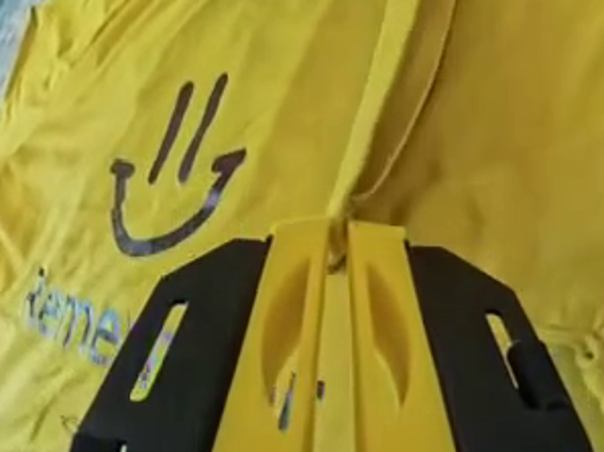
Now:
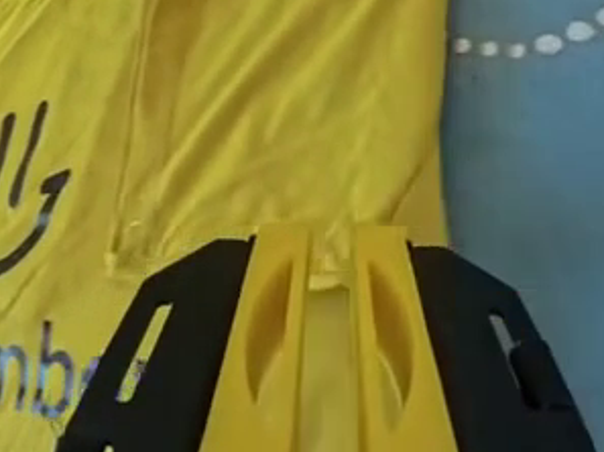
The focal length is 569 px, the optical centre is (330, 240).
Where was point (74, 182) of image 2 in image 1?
[248, 164]
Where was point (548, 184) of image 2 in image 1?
out of view
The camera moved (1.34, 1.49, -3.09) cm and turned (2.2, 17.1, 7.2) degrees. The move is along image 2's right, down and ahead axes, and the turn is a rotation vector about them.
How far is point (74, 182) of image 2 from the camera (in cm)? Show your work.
Match in image 1: (248, 164)
Lens distortion: too large to triangulate
Depth: about 29.2 cm
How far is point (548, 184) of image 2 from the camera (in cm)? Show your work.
Match in image 1: out of view, so can't triangulate
Depth: about 19.7 cm
